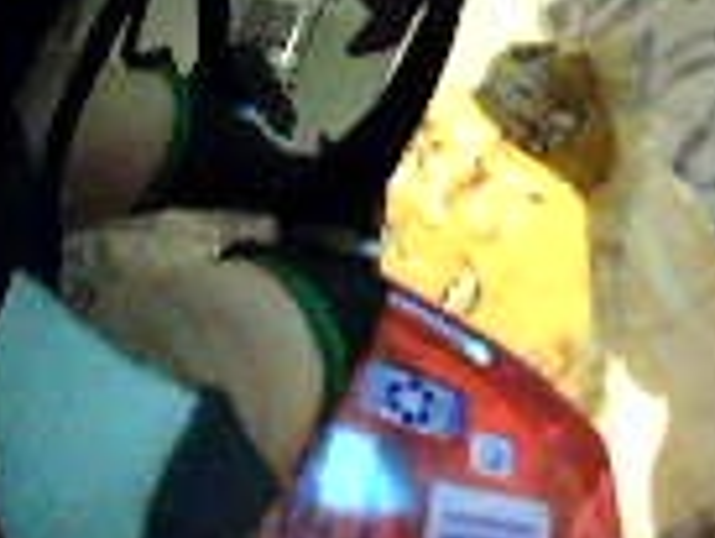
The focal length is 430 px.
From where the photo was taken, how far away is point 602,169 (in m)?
0.145

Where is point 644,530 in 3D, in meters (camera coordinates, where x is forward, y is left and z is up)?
(0.113, -0.092, -0.099)

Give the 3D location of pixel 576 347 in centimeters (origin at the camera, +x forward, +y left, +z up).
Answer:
(15.1, -8.4, -3.1)

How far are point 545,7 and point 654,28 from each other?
104 mm

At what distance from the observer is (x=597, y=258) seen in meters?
0.145

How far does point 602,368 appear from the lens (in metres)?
0.138

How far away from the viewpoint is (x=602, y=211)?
145mm

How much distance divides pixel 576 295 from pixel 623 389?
43mm

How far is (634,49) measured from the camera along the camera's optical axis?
14.5cm

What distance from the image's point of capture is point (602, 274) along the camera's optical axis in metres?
0.141

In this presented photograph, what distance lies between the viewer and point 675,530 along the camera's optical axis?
0.099 metres

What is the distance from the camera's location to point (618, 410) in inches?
5.07

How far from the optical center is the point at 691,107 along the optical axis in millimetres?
112

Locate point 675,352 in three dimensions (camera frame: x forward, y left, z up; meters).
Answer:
(0.107, -0.099, -0.027)
